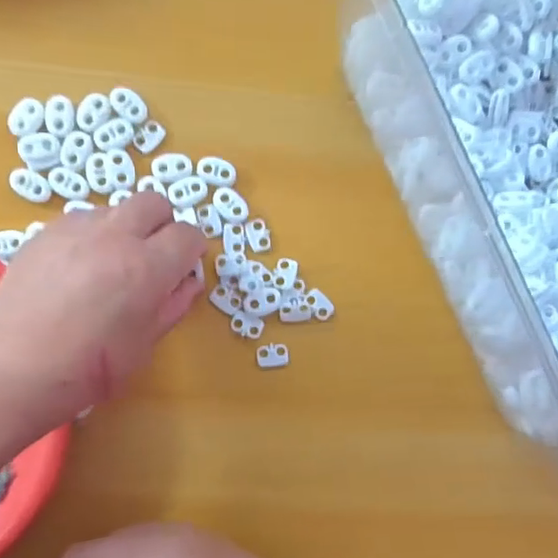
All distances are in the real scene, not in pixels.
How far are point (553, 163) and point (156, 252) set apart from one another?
0.24 m

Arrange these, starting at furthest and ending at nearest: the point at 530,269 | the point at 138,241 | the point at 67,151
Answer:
the point at 67,151 → the point at 530,269 → the point at 138,241

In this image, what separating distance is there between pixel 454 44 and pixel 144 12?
204 millimetres

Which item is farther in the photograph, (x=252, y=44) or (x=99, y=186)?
(x=252, y=44)

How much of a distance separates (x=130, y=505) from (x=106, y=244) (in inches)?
6.26

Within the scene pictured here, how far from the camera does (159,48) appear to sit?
15.78 inches

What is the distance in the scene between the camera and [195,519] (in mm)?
328

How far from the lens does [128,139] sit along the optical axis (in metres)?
0.34

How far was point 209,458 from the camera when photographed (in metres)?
0.34

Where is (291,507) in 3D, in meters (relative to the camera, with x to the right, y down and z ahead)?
(0.008, 0.134, 0.329)

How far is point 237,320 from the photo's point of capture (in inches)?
13.23

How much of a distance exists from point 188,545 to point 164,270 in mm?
129

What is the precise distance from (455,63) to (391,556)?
0.918ft

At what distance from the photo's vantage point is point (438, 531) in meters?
0.30

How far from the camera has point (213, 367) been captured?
347 millimetres

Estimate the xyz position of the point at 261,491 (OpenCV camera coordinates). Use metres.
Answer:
(-0.010, 0.126, 0.333)

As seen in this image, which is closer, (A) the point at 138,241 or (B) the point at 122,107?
(A) the point at 138,241

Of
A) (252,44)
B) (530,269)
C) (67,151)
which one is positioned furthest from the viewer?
(252,44)

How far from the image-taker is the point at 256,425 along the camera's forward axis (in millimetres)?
342

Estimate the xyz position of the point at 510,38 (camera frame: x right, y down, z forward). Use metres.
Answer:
(0.134, -0.138, 0.328)

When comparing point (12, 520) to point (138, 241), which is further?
point (12, 520)

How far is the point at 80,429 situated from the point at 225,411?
81 mm

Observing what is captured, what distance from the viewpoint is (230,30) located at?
15.58 inches
